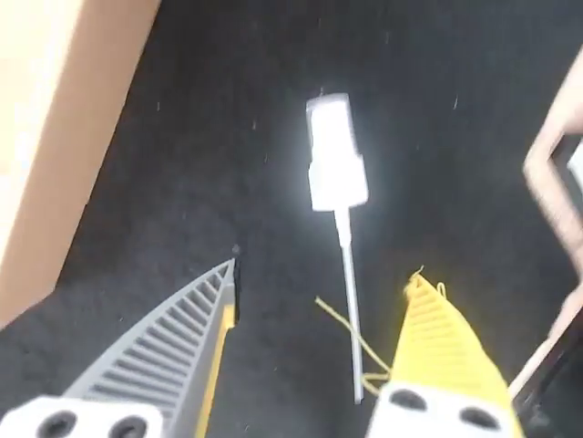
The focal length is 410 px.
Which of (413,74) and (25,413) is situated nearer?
(25,413)

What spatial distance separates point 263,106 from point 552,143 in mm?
125

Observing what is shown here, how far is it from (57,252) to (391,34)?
17.6 cm

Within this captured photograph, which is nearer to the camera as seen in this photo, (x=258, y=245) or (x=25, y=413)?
(x=25, y=413)

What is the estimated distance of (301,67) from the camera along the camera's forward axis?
18.4cm

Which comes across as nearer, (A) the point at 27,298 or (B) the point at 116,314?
(A) the point at 27,298

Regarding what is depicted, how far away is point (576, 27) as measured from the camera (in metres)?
0.168

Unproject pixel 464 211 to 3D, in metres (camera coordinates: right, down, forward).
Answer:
(0.082, -0.001, 0.186)

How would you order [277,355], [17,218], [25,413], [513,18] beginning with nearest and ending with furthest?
[25,413] → [17,218] → [513,18] → [277,355]

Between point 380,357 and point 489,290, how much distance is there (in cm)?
5.9

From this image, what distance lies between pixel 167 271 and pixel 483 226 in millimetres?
149

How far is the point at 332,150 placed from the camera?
0.553 ft

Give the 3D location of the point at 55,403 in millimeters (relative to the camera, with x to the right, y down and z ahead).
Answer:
(-40, 34, 73)

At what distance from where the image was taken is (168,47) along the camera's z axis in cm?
18.6

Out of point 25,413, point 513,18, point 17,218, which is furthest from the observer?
point 513,18

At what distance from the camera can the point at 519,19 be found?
0.169m

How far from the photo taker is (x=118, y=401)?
0.257 feet

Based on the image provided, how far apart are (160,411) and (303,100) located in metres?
0.142

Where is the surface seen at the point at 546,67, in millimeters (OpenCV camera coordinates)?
(110, -60, 172)

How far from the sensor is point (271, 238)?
196mm

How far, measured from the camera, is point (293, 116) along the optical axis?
18.6 centimetres

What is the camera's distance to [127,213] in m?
0.201
